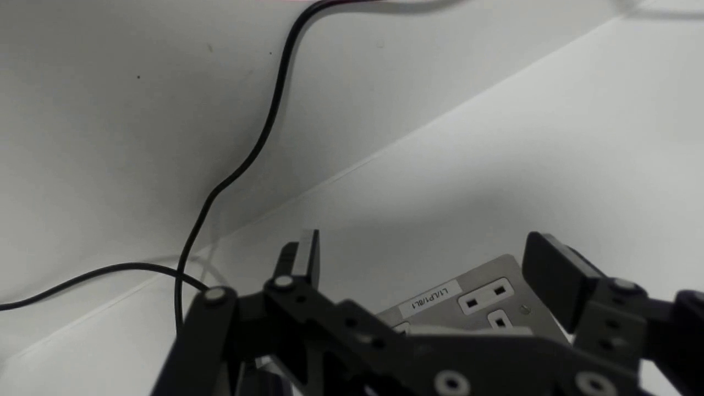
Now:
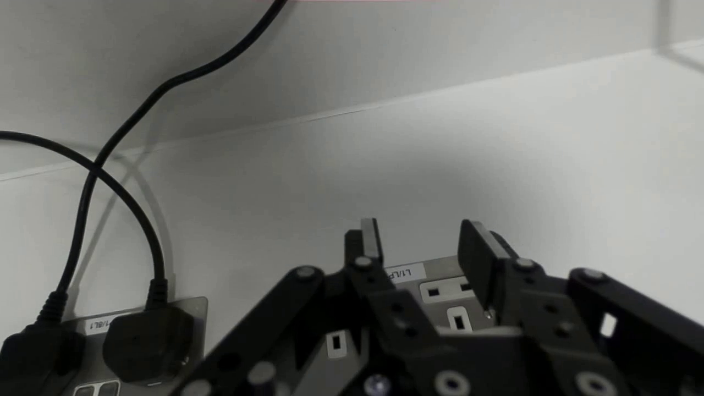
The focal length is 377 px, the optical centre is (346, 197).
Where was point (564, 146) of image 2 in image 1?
[558, 134]
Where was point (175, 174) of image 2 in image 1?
[239, 259]
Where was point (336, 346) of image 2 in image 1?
hidden
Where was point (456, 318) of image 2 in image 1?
[498, 321]
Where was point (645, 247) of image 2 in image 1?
[660, 207]
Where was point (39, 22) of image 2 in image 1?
[115, 181]
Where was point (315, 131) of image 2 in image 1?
[339, 190]
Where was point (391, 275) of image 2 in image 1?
[431, 297]
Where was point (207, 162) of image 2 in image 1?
[260, 242]
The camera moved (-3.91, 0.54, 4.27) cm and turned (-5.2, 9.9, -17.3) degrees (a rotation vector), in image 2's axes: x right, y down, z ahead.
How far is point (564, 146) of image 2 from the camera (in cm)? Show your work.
Same point in image 1: (558, 134)
Lens distortion: small
Corrected for the turn = (558, 134) rotated by (5.2, -9.9, 17.3) degrees = (495, 158)
Disparity in x = 495 - 564 = -69 px
Pixels from centre = 495 - 346 = 149 px
Depth = (focal length * move right - pixels from centre * move ahead) / disparity = (377 * (-3.91) - 149 * 4.27) / (-69) = (-1474.07 - 636.23) / (-69) = -2110.3 / (-69) = 30.6 cm
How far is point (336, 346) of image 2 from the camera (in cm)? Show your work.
Same point in image 1: hidden, so can't triangulate
Depth by eye ≈ 24.7 cm
